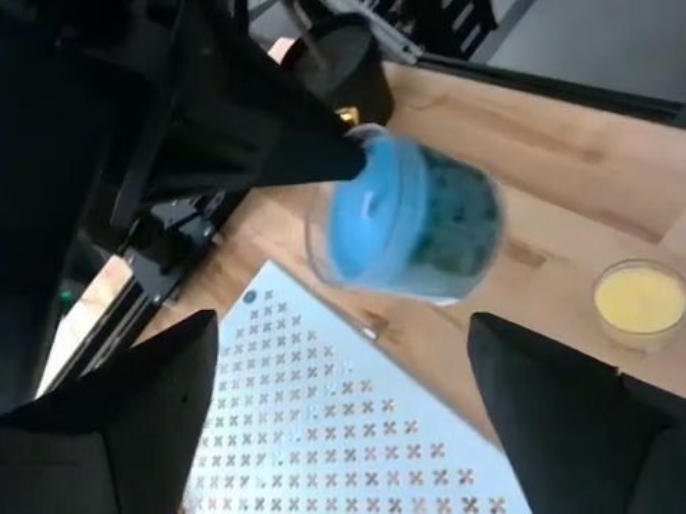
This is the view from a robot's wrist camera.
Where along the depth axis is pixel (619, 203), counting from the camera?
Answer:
That's 37.9 cm.
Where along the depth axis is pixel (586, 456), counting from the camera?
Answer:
That's 7.1 cm.
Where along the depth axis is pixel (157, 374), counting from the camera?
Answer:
That's 7.2 cm.
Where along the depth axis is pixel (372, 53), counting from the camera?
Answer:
That's 49.8 cm.
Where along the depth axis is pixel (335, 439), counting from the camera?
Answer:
That's 24.1 cm.
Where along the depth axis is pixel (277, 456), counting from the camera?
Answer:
That's 25.5 cm.
